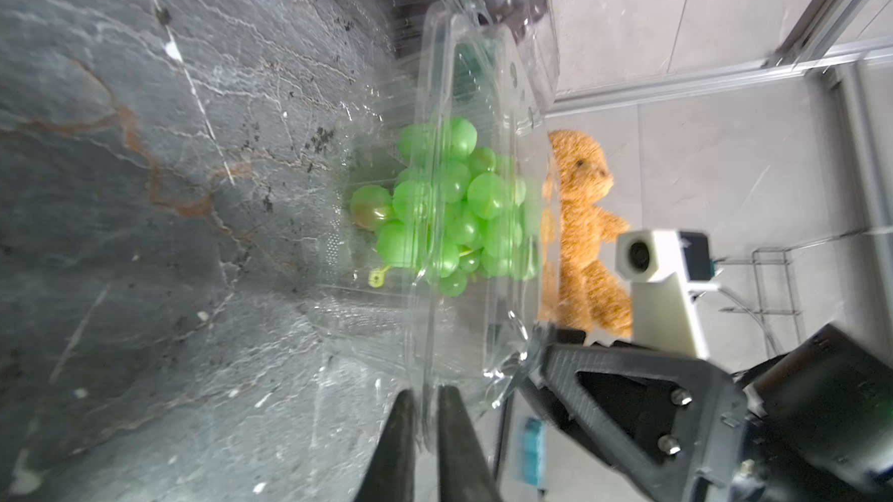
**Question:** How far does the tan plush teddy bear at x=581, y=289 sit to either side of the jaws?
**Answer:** 21.1 centimetres right, more or less.

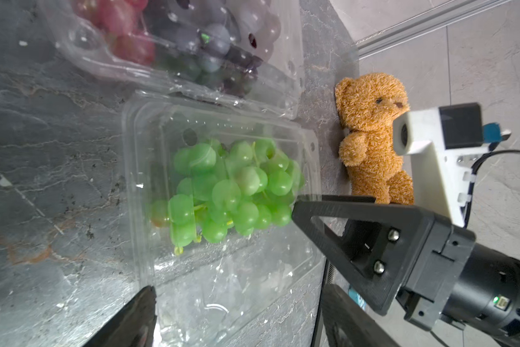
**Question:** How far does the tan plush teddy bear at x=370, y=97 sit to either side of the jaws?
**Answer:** 24.3 centimetres right, more or less.

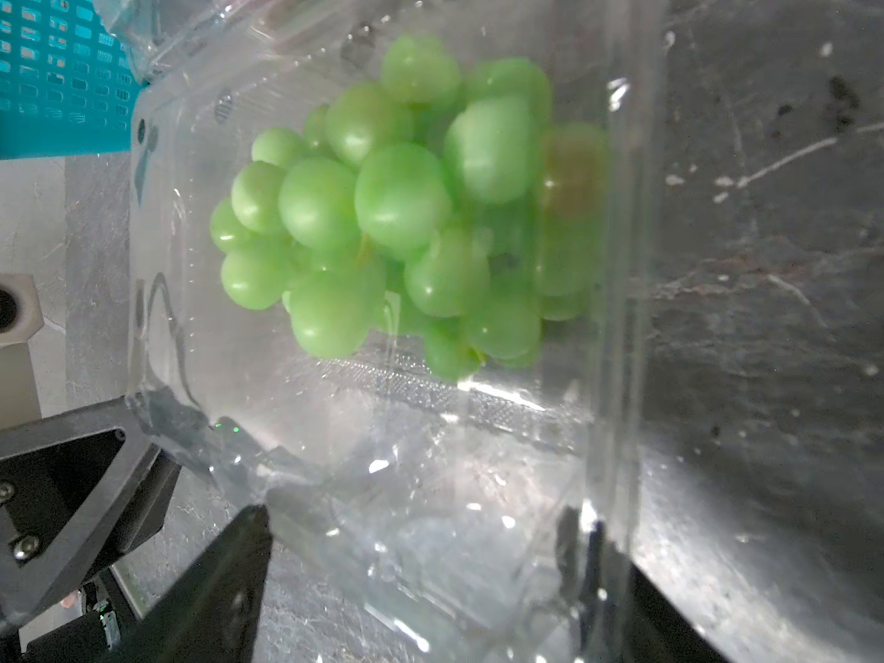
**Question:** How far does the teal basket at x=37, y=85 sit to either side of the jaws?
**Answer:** 24.7 centimetres left, more or less.

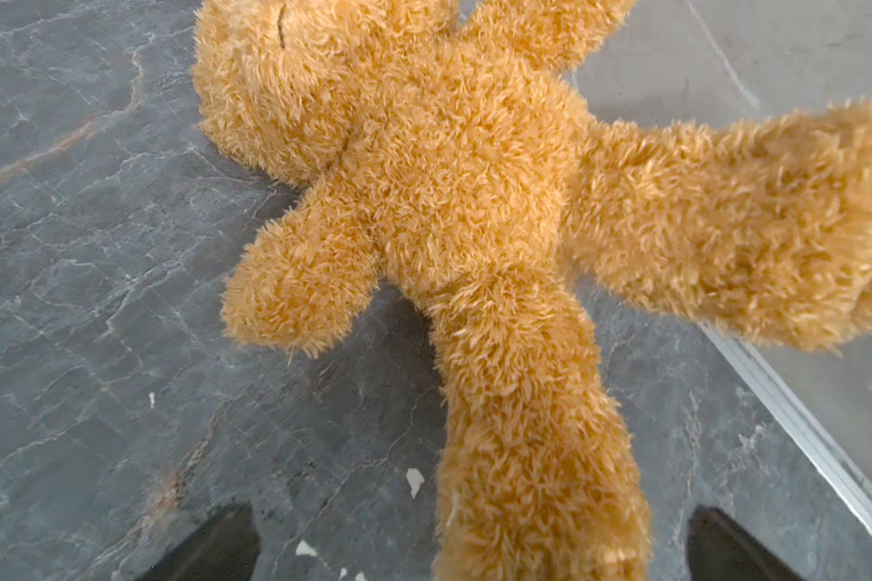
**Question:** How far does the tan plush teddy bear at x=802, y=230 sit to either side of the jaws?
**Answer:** 8.9 centimetres right, more or less.

